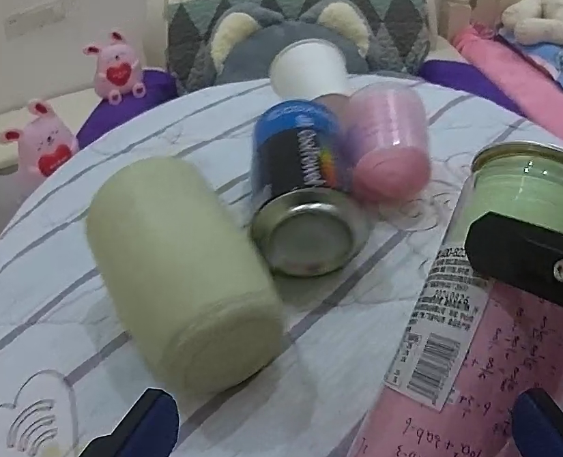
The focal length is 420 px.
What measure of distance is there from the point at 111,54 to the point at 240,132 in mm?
612

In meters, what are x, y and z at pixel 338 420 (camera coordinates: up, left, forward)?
(-0.085, -0.024, 0.172)

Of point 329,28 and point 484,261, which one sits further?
point 329,28

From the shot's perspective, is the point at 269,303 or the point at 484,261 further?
the point at 269,303

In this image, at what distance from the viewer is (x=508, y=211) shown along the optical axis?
0.120 meters

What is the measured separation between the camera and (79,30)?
1.104 m

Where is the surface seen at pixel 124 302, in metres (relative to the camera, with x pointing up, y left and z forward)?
(-0.031, 0.070, 0.175)

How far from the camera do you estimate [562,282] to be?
0.081m

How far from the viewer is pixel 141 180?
20.0 cm

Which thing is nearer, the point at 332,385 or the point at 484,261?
the point at 484,261

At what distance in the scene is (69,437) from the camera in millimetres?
169

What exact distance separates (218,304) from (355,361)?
0.259 ft

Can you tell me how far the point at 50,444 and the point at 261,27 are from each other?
35.42 inches

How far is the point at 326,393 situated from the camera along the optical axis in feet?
0.598

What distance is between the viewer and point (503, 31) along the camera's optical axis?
1.006 m

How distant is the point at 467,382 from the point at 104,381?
0.173 m

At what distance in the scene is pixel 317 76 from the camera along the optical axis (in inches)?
13.30

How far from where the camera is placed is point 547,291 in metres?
0.086

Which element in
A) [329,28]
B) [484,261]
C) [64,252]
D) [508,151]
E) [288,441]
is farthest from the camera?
[329,28]

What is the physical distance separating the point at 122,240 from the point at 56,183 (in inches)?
8.51

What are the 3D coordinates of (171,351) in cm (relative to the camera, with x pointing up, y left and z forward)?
(-4.7, 4.4, 15.5)

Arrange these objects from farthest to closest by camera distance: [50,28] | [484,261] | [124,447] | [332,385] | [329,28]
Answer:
[50,28] → [329,28] → [332,385] → [484,261] → [124,447]

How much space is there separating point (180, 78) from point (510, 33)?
2.940 ft
